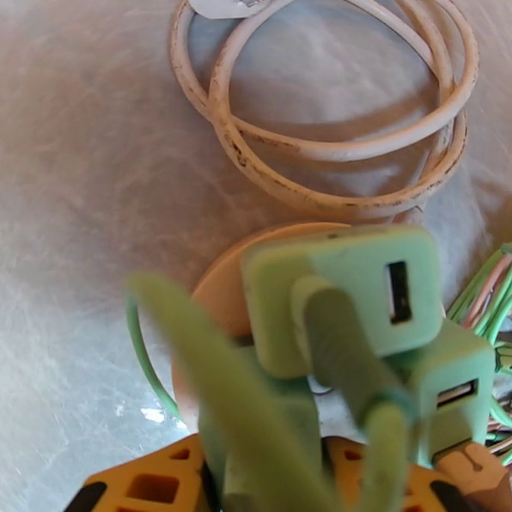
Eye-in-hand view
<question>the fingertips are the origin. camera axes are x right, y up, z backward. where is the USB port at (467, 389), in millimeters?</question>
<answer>[46, 19, 19]</answer>
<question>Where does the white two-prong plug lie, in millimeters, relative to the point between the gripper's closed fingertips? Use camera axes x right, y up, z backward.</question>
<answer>[-25, 160, -30]</answer>
